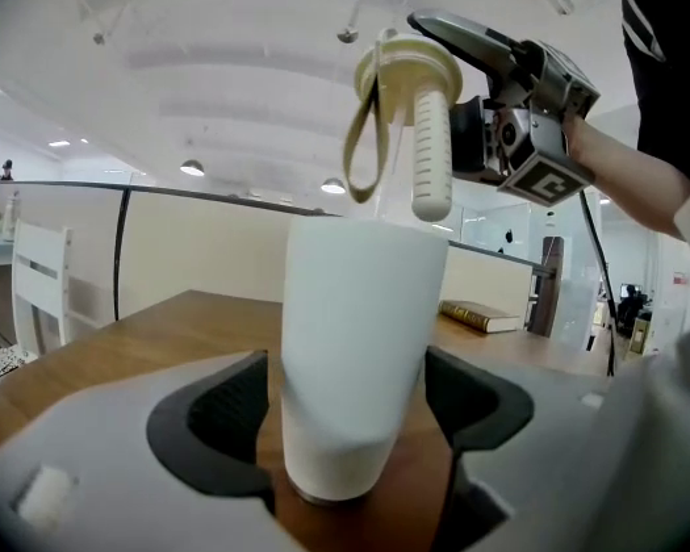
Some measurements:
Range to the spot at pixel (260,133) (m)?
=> It's about 3.59 m away.
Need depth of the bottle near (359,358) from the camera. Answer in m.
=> About 0.07 m from the camera.
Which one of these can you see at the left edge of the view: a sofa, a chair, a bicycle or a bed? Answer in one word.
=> Chair
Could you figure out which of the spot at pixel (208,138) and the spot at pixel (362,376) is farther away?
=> It's the spot at pixel (208,138).
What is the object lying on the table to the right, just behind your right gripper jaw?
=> It is a thick hardcover book with a brown cover.
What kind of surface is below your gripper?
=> A brown wooden table
